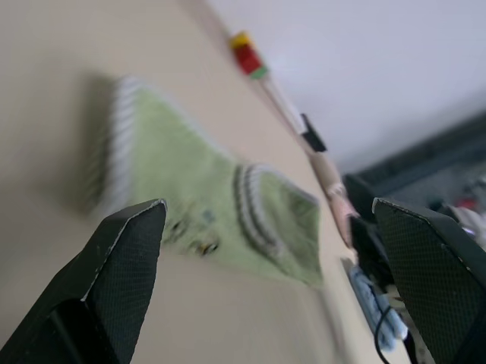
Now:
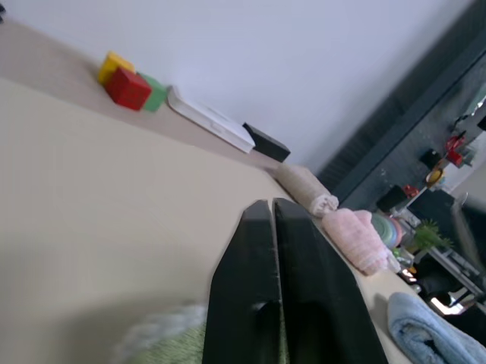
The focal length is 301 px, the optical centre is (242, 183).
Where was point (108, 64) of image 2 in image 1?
[240, 37]
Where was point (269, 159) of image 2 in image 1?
[309, 146]
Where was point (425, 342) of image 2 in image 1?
[368, 284]
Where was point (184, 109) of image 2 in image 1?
[269, 85]
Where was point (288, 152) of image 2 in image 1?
[325, 149]
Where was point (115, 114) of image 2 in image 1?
[237, 71]
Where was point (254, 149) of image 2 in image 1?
[303, 134]
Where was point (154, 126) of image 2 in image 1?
[253, 88]
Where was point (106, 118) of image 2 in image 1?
[234, 72]
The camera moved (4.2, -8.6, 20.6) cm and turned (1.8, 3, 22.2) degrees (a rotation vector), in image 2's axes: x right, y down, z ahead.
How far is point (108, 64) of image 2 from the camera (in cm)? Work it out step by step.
In image 1: (240, 37)
Lens distortion: small
Without the rotation = (240, 37) rotated by (-1.8, -3, -22.2) degrees = (172, 62)
Parallax in x = 172 − 108 = 64 px
Pixels from centre = 172 − 242 = -70 px
Depth = (focal length × move right − pixels from centre × move ahead) / parallax = (301 × 4.2 − (-70) × 20.6) / 64 = (1264.2 − (-1442)) / 64 = 2706.2 / 64 = 42.3 cm
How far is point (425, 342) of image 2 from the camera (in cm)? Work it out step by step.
In image 1: (368, 284)
Lens distortion: small
Without the rotation = (368, 284) rotated by (-1.8, -3, -22.2) degrees = (381, 240)
Parallax in y = 240 − 342 = -102 px
Pixels from centre = 240 − 183 = 57 px
Depth = (focal length × move down − pixels from centre × move ahead) / parallax = (301 × (-8.6) − 57 × 20.6) / (-102) = (-2588.6 − 1174.2) / (-102) = -3762.8 / (-102) = 36.9 cm
